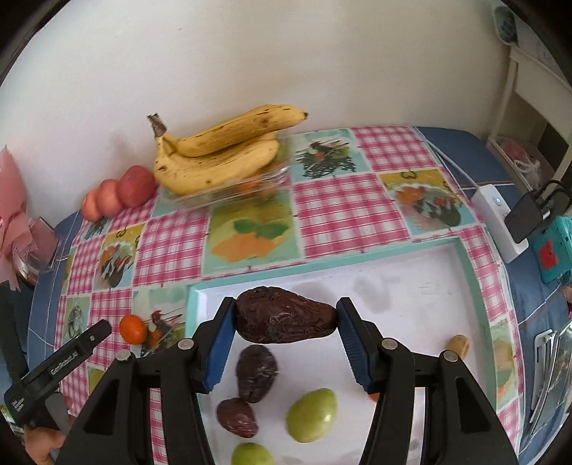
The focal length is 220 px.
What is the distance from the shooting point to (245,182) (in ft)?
0.78

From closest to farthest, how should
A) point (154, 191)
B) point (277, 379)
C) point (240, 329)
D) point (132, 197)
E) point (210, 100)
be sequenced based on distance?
1. point (240, 329)
2. point (277, 379)
3. point (210, 100)
4. point (132, 197)
5. point (154, 191)

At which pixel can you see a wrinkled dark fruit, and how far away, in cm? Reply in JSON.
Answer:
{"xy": [284, 319], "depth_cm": 10.2}

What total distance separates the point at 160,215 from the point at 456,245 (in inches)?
16.78

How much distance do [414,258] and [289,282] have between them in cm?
13.9

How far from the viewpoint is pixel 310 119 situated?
344 mm

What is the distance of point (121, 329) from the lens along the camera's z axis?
20.3 centimetres

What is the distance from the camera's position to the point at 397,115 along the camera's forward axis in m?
0.33

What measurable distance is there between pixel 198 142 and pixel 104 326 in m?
0.25

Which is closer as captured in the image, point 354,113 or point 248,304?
point 248,304

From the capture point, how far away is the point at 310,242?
24.5cm

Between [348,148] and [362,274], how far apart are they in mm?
221

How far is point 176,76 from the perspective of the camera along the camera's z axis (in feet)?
0.81

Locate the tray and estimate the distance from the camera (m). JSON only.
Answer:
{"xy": [412, 286], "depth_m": 0.200}

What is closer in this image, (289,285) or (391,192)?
(289,285)

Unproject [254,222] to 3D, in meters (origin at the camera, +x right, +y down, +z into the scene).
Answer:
(-0.039, -0.030, 0.277)

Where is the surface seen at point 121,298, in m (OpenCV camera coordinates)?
(-0.246, 0.080, 0.257)

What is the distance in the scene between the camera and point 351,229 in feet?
0.80

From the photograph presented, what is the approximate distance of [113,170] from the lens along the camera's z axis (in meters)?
0.36
